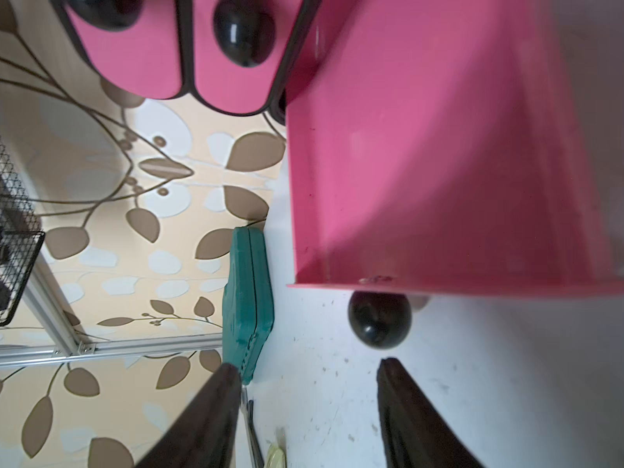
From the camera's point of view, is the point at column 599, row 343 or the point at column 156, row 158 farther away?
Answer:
the point at column 156, row 158
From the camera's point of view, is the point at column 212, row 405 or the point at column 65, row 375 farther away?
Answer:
the point at column 65, row 375
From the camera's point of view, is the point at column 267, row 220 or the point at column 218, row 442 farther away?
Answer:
the point at column 267, row 220
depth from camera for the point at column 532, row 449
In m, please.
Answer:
approx. 0.094 m
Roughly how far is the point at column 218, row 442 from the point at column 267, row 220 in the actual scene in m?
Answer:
approx. 0.376 m
